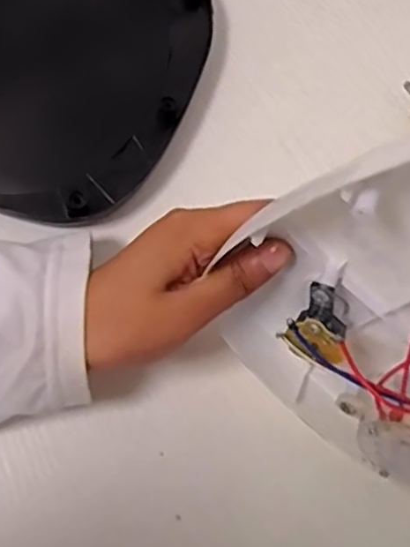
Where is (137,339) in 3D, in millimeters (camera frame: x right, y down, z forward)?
(-31, 27, 291)

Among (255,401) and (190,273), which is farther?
(255,401)

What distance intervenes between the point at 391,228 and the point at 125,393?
0.545 feet

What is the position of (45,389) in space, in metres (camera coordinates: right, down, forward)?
(-0.074, 0.052, 0.302)

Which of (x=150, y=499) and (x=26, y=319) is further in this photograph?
(x=150, y=499)

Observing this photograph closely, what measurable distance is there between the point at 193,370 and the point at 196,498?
0.060 m

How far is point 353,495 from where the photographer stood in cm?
35.1

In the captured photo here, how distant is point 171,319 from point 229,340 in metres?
0.055

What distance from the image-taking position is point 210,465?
0.349 metres

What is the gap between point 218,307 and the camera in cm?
29.4

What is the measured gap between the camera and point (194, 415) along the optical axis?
13.91 inches

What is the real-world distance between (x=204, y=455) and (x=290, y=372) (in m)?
0.060

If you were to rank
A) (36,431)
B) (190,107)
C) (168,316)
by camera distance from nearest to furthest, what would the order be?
(168,316)
(36,431)
(190,107)

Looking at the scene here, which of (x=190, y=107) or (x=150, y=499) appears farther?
(x=190, y=107)

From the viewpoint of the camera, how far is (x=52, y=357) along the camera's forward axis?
29.1 centimetres

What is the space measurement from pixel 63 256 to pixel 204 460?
0.410 feet

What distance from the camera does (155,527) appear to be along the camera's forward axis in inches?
13.50

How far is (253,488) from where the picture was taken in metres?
0.347

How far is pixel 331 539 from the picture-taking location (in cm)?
34.4

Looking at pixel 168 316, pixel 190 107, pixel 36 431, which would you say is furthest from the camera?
pixel 190 107

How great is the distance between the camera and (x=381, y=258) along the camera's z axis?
274 millimetres

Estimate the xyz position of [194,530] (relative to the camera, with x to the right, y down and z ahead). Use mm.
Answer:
(-7, 121, 342)

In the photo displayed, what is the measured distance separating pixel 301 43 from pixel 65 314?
0.864ft
